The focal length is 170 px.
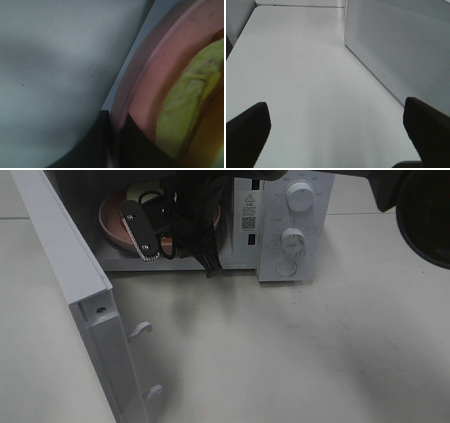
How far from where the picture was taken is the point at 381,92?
436 mm

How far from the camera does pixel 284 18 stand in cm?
62.7

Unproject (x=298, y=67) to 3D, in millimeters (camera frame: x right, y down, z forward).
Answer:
(-107, -23, 475)

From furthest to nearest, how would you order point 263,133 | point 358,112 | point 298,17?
point 298,17
point 358,112
point 263,133

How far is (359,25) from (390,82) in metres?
0.161

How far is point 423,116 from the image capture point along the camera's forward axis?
0.330 ft

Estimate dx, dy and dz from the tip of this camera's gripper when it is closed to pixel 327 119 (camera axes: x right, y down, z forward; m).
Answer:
(-0.021, 0.064, 0.261)

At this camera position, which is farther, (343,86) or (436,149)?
(343,86)

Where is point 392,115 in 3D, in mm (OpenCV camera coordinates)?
(127, 89, 395)

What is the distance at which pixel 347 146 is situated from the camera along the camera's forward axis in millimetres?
347

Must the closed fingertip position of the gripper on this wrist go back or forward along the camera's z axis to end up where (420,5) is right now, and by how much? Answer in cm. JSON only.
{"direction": "forward", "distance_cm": 15.4}

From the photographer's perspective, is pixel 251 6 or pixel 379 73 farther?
pixel 251 6

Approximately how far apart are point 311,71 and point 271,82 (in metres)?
0.104

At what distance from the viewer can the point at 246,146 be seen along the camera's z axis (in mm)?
91

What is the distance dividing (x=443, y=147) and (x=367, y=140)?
0.947 feet

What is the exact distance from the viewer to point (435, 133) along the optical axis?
0.091m

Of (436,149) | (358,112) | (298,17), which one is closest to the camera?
(436,149)

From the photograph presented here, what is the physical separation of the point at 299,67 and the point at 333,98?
13.7cm

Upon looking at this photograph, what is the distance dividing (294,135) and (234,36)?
1.287ft

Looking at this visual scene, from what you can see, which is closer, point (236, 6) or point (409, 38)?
point (409, 38)

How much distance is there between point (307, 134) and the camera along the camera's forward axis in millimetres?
360

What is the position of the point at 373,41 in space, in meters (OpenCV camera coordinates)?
(0.086, -0.082, 0.413)

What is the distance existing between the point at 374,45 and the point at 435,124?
0.340 meters

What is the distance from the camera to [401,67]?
0.362 m

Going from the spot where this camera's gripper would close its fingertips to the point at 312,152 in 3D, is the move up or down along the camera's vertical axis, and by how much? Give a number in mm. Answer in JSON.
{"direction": "down", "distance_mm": 115}

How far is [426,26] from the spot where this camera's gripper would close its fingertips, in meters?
0.242

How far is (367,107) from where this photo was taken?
1.329ft
